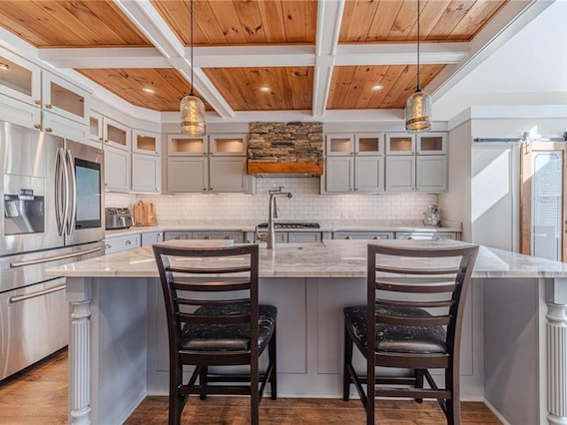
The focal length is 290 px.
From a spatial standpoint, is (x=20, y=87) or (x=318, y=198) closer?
(x=20, y=87)

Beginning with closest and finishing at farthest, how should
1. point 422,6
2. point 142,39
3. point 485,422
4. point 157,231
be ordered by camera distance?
point 485,422
point 422,6
point 142,39
point 157,231

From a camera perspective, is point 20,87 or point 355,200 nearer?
point 20,87

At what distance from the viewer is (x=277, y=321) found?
182cm

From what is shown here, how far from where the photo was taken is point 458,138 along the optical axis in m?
3.76

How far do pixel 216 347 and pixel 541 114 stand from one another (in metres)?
4.27

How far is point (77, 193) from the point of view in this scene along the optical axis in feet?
8.82

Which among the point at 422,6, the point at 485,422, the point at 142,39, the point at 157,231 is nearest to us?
the point at 485,422

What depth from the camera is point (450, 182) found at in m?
4.00

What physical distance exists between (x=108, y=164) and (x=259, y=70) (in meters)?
2.15

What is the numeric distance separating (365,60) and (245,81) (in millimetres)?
1339

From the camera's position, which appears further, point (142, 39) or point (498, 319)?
point (142, 39)

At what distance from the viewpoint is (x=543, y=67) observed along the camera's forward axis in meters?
4.16

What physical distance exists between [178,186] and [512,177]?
14.3ft

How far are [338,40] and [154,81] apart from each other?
2.08m

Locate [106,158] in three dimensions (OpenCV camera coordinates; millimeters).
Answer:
(-2104, -649, 3597)

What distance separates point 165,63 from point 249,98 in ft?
4.07

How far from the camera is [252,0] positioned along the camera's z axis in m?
2.03

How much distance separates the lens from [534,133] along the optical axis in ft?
11.0

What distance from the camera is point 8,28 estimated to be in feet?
8.15

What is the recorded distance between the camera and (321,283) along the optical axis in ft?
5.90

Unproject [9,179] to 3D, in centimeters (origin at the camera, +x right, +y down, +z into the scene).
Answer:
(-191, -23, 214)

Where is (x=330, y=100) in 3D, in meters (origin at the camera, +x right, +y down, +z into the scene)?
(0.63, -1.49, 3.87)
